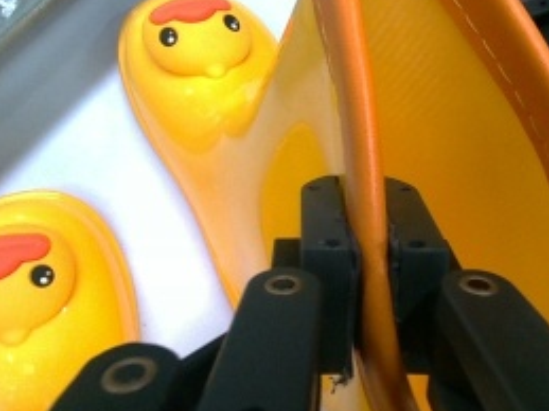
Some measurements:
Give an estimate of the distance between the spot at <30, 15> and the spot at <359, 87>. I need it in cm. around 22.5 centimetres
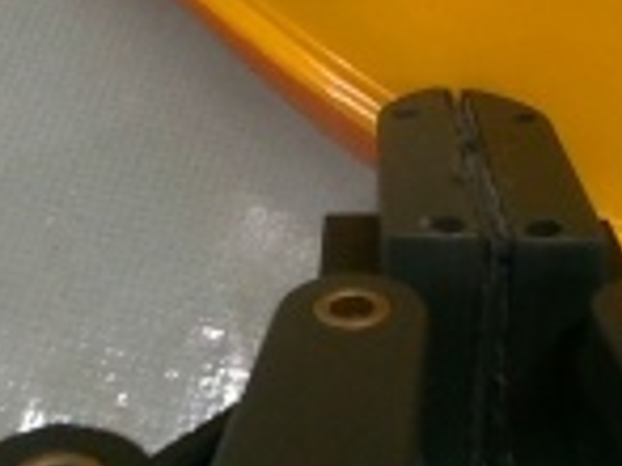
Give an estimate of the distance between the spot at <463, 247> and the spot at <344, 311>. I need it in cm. around 1.3 centimetres
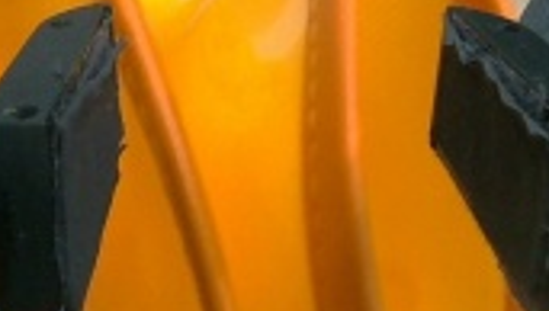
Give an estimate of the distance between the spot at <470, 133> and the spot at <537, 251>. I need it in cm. around 2.2 centimetres
